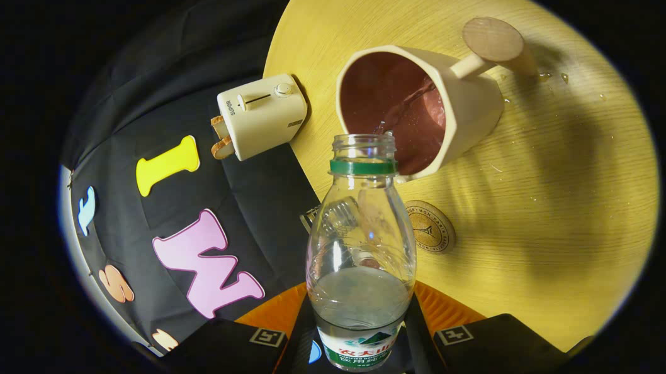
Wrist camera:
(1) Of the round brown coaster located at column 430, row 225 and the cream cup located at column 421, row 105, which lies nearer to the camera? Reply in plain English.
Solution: The cream cup.
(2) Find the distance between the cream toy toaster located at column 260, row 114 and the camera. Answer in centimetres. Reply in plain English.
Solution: The camera is 32.9 cm from the cream toy toaster located at column 260, row 114.
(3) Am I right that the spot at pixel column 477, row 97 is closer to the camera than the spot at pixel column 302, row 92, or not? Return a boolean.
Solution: True
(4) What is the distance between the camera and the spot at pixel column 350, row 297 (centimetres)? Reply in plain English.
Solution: Its depth is about 8.4 cm.
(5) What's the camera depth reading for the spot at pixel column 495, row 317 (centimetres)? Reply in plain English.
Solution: I'd estimate 5.4 cm.
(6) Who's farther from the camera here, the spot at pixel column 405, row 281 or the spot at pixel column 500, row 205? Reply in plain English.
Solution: It would be the spot at pixel column 500, row 205.
